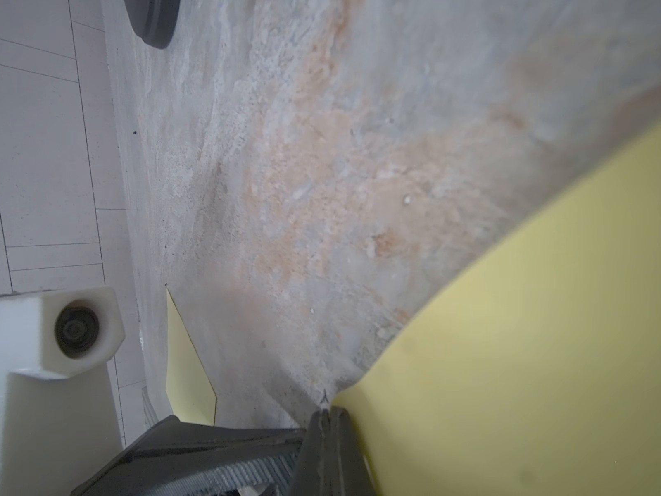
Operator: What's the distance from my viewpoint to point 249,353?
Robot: around 5.9 in
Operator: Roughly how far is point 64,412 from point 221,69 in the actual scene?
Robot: around 6.5 in
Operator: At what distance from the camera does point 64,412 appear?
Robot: around 4.4 in
